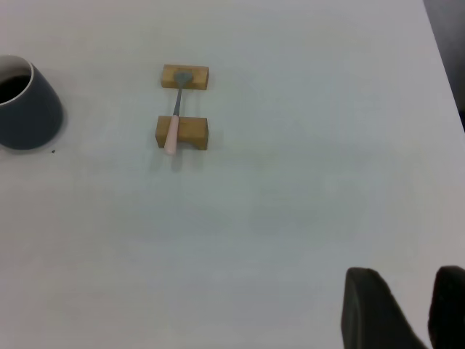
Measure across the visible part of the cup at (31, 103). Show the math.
Actual size ≈ 10.6 cm
Edges: (31, 63), (31, 148)
Size in pixels = 148 − 63 = 85 px
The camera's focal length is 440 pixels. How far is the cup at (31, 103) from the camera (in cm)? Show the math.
Distance = focal length × actual size ÷ size in pixels = 440 × 10.6 ÷ 85 = 54.9 cm
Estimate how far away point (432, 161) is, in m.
0.555
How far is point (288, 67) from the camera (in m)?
0.632
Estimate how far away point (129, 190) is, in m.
0.532
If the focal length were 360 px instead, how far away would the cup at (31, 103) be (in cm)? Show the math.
Distance = focal length × actual size ÷ size in pixels = 360 × 10.6 ÷ 85 = 44.9 cm
